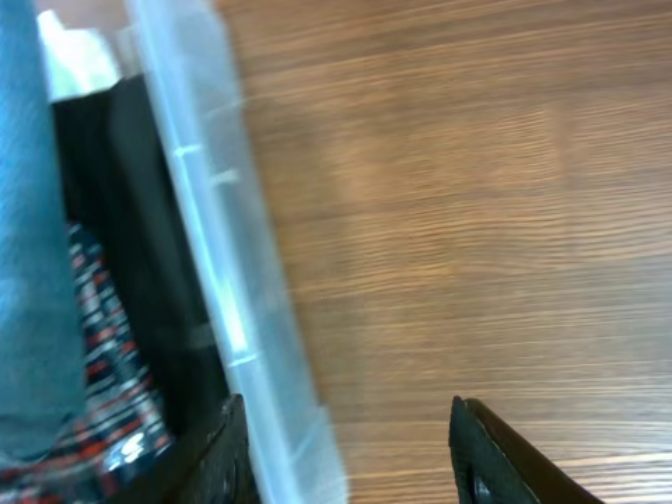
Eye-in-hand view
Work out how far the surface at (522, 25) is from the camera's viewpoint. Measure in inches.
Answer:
Approx. 10.7 in
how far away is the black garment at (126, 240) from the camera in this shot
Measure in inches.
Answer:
Approx. 9.9 in
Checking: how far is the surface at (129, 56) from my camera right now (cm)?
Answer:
Approx. 31.5 cm
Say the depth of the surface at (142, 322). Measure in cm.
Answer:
Approx. 25.2 cm
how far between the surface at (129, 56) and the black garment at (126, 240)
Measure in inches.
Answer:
Approx. 5.7 in
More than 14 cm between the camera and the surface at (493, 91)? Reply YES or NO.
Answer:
YES
